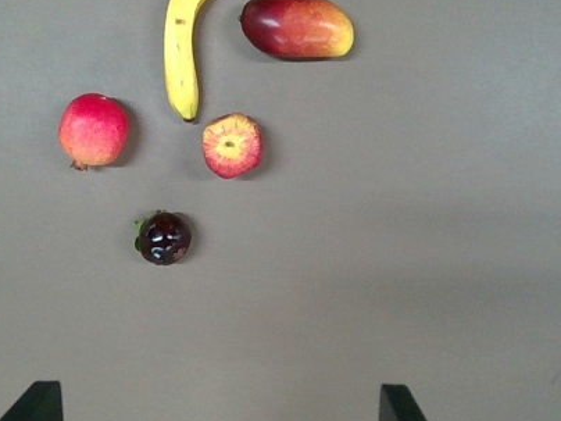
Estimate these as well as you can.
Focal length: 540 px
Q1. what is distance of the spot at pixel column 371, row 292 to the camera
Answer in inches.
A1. It's 26 inches away.

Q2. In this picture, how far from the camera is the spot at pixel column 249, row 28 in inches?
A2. Roughly 22 inches from the viewpoint.

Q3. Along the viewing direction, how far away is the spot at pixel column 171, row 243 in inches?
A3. About 23 inches from the camera.

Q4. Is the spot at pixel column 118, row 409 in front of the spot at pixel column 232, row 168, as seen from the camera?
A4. Nope.

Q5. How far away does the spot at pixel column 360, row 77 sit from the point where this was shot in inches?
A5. It's roughly 24 inches from the lens.

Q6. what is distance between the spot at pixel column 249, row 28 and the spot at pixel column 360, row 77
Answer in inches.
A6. 5 inches

